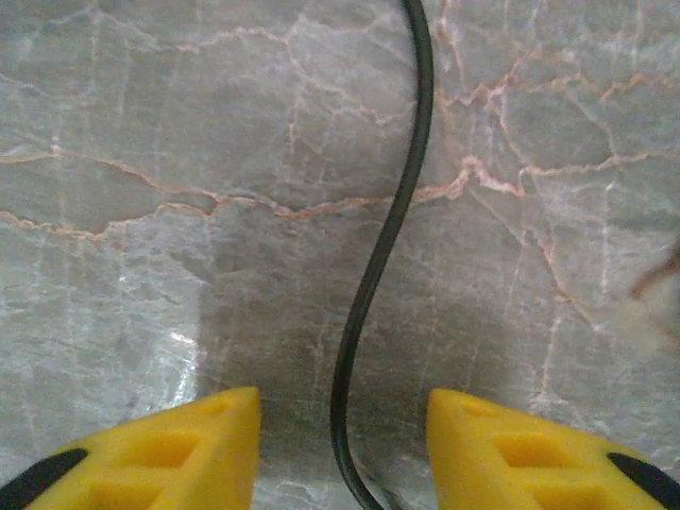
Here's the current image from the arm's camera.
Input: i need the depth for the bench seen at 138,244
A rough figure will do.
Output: around 4 in
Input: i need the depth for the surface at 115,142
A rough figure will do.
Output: around 4 in
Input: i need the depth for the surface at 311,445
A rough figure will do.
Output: around 4 in
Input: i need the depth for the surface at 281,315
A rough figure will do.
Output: around 4 in
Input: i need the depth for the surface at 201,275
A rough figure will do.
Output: around 4 in
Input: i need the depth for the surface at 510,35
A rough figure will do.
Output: around 3 in
